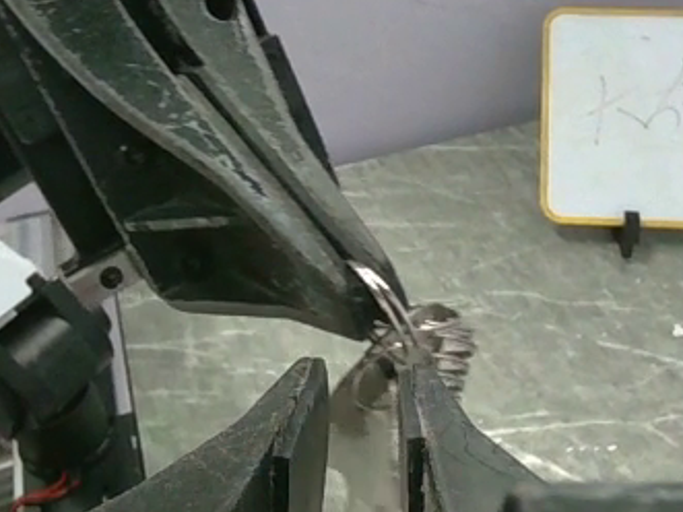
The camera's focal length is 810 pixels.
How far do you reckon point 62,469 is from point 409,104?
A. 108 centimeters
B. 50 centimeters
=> B. 50 centimeters
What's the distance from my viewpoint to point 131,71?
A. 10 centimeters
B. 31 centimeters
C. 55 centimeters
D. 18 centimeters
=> D. 18 centimeters
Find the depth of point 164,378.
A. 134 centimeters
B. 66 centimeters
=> B. 66 centimeters
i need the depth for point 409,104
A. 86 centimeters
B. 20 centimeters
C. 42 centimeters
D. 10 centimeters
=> A. 86 centimeters
